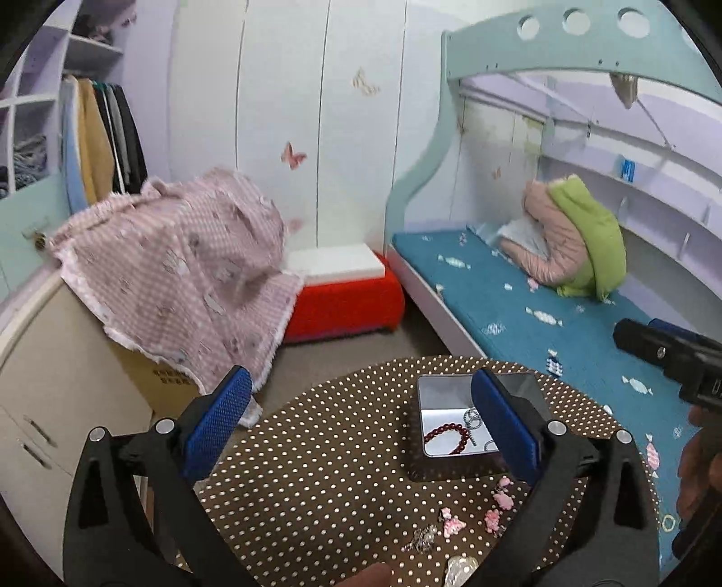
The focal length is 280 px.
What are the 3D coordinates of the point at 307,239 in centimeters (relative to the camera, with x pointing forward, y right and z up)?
(143.6, -28.5, 27.4)

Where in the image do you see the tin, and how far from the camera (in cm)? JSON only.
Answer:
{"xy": [432, 388], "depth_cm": 27.8}

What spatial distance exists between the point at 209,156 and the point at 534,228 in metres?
1.654

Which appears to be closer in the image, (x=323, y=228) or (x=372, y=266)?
(x=372, y=266)

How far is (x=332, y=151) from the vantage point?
4.031 feet

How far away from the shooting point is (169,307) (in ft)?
1.972

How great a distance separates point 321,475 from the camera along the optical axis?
0.760 ft

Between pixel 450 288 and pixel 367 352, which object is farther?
pixel 367 352

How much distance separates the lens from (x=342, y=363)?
4.218 feet

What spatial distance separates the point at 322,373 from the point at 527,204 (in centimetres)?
135.4

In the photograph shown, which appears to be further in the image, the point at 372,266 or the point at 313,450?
the point at 372,266

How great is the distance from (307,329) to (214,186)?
759mm

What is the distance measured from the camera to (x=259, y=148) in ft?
3.673

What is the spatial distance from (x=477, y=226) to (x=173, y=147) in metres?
1.762

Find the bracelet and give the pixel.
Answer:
(445, 440)

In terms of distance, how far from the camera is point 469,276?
3.871 feet

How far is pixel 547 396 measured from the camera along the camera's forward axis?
1.008 ft

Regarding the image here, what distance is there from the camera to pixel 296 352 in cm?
132.3

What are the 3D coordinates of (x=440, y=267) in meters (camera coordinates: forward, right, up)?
(1.231, 0.361, 0.108)
